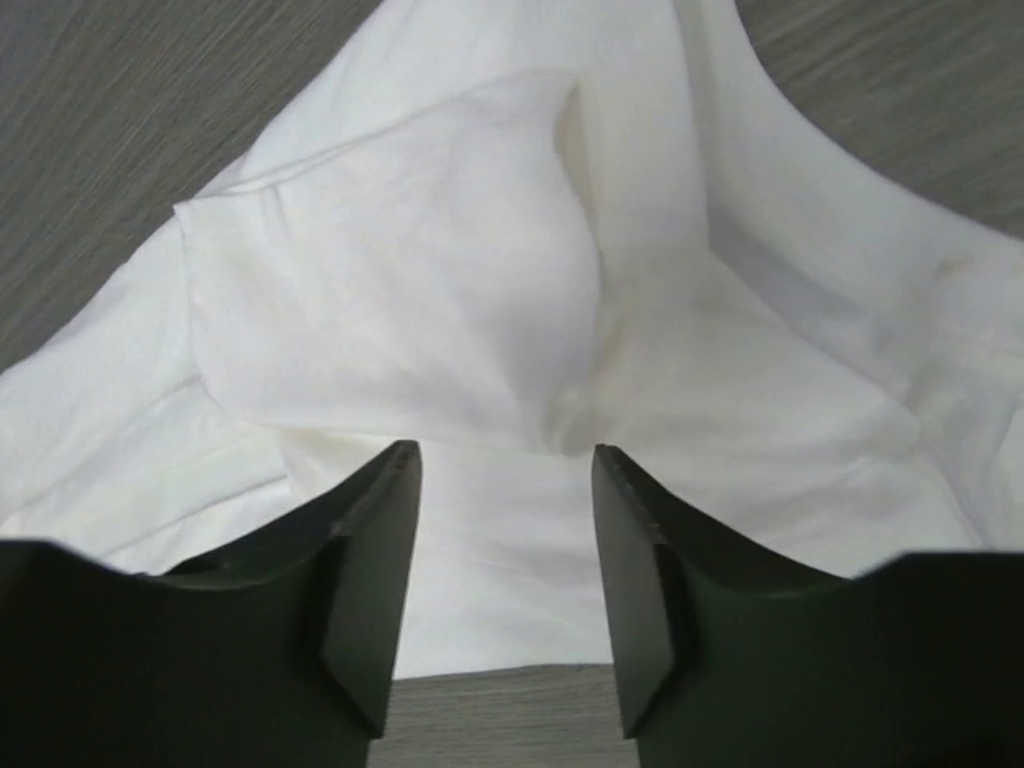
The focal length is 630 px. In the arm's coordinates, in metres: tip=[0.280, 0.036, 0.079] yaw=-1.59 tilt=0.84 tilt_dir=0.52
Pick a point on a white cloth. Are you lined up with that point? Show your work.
White cloth: at (788, 332)
Going straight down, the gripper lands at: (602, 408)
Error right in the picture: about 0.054 m
Error up in the picture: about 0.028 m
Picture right, in the arm's axes = (cos(yaw), sin(yaw)) = (cos(-1.59), sin(-1.59)) = (-0.019, -1.000)
Picture up, in the arm's axes = (-sin(yaw), cos(yaw)) = (1.000, -0.019)
Move = error right * picture right + error up * picture up = 0.054 * (-0.019, -1.000) + 0.028 * (1.000, -0.019) = (0.027, -0.055) m
New position = tip + move = (0.280, 0.036) + (0.027, -0.055) = (0.307, -0.019) m
Distance to move = sqrt(0.027^2 + (-0.055)^2) = 0.061 m
Lined up (within 0.02 m)? 0.061 >= 0.02, so no
